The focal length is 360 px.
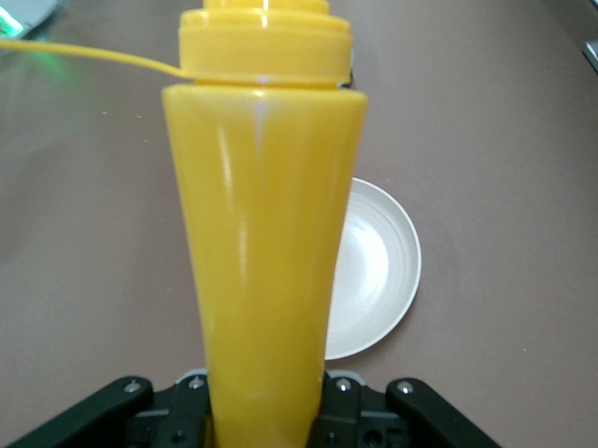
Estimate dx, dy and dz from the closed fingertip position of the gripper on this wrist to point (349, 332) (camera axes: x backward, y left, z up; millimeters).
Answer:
(-171, -56, -40)

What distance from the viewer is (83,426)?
0.10m

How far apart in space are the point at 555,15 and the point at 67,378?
0.75 metres

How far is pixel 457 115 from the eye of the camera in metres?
0.44

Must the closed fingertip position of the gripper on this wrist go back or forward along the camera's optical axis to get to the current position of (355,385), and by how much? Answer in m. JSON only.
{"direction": "back", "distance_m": 0.048}

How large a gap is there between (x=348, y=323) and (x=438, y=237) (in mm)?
129

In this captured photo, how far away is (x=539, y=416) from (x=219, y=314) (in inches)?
12.70

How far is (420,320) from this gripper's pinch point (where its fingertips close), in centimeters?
21.7

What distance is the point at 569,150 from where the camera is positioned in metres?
0.39

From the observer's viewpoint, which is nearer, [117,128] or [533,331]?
[533,331]

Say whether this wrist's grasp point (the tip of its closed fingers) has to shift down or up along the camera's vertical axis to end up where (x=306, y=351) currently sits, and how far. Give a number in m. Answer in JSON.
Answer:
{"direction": "up", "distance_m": 0.028}

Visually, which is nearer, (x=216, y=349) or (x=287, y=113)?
(x=287, y=113)

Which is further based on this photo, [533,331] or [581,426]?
[533,331]

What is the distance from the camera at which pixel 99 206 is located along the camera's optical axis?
0.50 meters

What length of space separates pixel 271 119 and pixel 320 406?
86 mm

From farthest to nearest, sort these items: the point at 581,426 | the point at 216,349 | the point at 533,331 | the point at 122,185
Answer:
the point at 122,185 → the point at 533,331 → the point at 581,426 → the point at 216,349

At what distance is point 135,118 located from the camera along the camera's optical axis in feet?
1.88

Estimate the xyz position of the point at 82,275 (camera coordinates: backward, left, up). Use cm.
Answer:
(-45.3, 27.6, -6.4)

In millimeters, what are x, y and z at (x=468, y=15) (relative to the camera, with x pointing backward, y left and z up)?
(-512, -239, 301)

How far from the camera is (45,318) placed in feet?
1.43

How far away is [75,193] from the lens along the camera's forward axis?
1.719ft

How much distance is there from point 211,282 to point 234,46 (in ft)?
0.15

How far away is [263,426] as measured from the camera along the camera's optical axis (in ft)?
0.32

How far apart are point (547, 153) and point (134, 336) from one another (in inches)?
19.50

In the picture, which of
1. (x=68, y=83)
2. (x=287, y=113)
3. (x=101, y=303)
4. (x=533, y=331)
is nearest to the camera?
(x=287, y=113)

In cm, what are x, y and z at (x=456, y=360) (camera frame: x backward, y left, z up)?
(-31.8, -13.7, -12.0)

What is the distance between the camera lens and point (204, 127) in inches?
2.56
